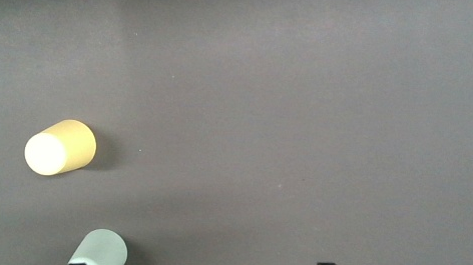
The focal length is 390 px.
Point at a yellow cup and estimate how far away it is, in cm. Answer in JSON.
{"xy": [64, 148], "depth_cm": 51.4}
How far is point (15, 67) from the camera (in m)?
0.577
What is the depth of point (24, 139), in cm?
59.4
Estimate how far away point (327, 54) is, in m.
0.555
